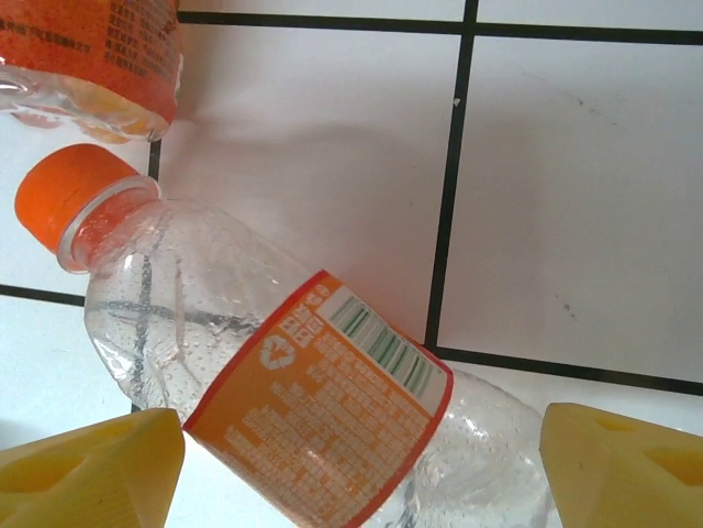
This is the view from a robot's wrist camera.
Out of the orange cap near (71,187) and the white tiles near (571,198), the one further from the camera is the white tiles.
The white tiles near (571,198) lies at a distance from the orange cap near (71,187) of about 0.136 m.
The spot at (55,471) is at a depth of 0.071 m.
distance from the spot at (55,471) to the spot at (80,450) is roughly 0.005 m
In this image, the depth of the spot at (352,231) is roughly 0.140 m.
Comparing how far the spot at (618,18) and the spot at (170,130) are from the camera, the farther is the spot at (170,130).
